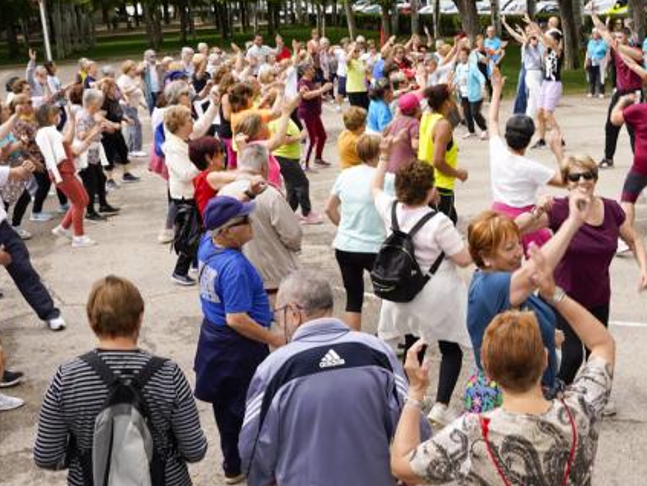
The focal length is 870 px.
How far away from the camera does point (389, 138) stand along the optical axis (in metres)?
6.32

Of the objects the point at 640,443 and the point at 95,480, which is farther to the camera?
the point at 640,443

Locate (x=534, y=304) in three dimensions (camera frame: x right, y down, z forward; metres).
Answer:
(1.03, 0.30, 4.27)

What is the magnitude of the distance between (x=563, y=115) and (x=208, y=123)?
34.0ft

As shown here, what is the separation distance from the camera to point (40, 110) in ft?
32.3

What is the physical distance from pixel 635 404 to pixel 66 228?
25.0 feet

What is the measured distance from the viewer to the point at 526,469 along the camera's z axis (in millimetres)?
2759

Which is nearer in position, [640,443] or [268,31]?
[640,443]

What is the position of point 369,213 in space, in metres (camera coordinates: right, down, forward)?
(0.32, -0.21, 6.01)

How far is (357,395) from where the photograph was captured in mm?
3120

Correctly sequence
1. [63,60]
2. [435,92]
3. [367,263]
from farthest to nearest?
1. [63,60]
2. [435,92]
3. [367,263]

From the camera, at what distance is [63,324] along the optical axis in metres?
7.73

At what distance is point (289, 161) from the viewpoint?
9.91 meters

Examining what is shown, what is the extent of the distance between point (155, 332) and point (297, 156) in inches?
124

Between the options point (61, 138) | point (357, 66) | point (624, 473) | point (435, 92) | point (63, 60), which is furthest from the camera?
point (63, 60)

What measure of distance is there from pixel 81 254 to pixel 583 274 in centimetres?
670

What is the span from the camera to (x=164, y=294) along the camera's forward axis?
8.60 m

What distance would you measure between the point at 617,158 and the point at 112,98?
7790mm

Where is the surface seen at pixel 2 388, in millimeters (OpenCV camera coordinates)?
(-2451, 1115, 6554)

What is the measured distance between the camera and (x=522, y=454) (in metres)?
2.75

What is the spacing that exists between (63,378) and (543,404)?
67.9 inches

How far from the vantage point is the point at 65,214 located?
12097mm

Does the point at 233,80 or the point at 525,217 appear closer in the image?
the point at 525,217
